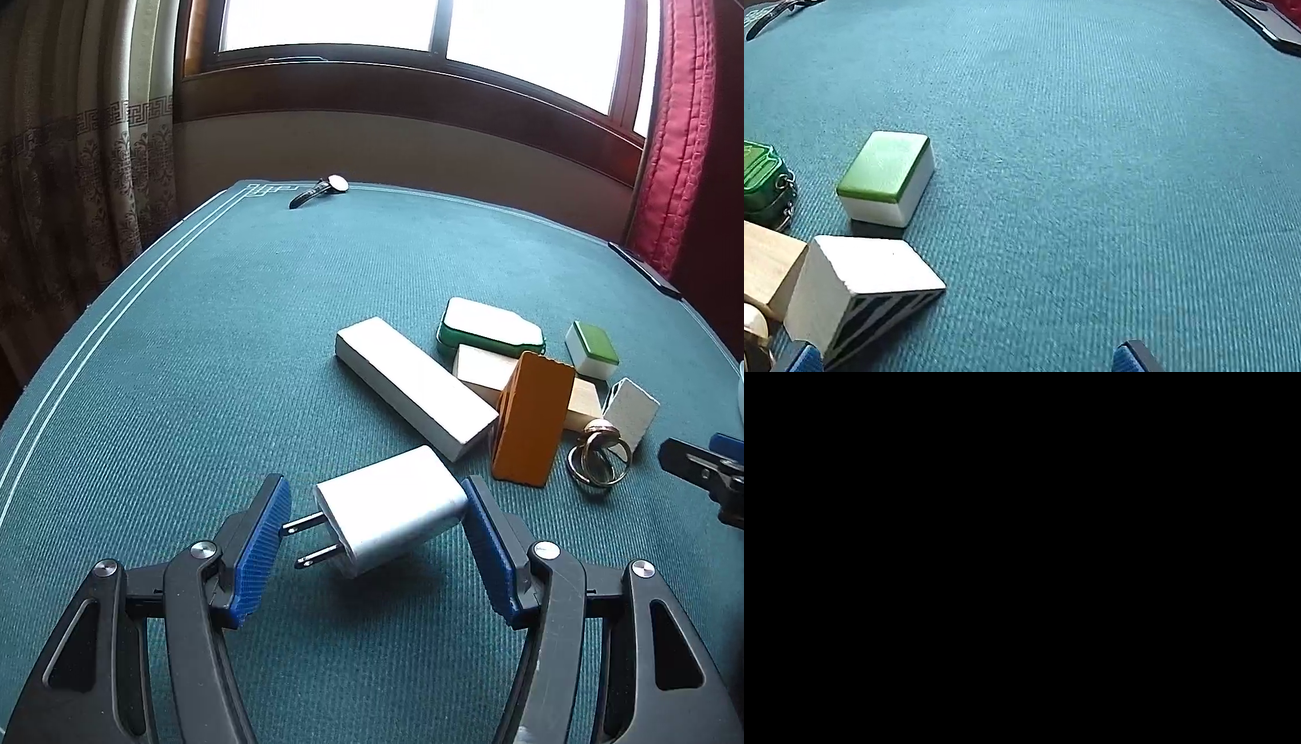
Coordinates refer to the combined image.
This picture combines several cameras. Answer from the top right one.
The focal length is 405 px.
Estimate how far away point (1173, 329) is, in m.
0.127
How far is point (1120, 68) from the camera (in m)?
0.236
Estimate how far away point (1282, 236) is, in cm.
14.5
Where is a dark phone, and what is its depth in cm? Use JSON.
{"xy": [1268, 23], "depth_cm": 29.0}
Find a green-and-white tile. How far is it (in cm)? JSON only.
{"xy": [888, 178], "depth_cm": 15.8}
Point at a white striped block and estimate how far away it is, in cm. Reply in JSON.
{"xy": [862, 295], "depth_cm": 11.7}
